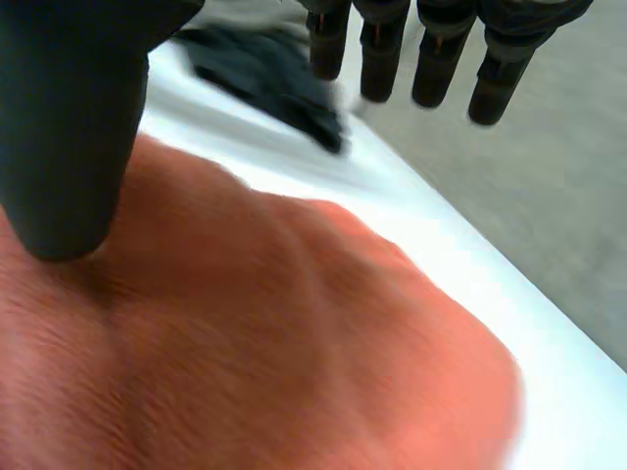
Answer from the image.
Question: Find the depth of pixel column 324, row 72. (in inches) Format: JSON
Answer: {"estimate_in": 6}

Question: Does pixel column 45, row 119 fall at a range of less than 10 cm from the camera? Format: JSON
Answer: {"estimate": true}

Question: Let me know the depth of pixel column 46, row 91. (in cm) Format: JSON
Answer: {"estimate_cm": 6}

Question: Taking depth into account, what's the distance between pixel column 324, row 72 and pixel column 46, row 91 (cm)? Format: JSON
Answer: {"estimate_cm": 12}

